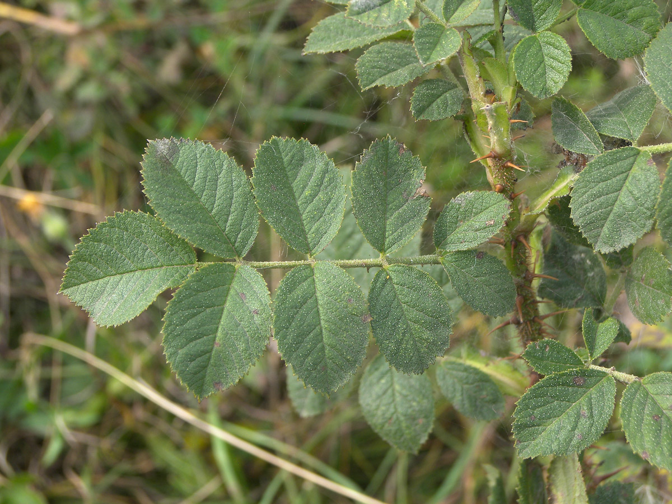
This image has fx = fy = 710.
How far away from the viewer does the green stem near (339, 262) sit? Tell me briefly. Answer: Looks like 5.1 in.
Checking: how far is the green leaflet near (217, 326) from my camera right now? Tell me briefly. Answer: Roughly 4.9 in from the viewpoint.
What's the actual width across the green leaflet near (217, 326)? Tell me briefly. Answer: Best guess: 0.7 in.
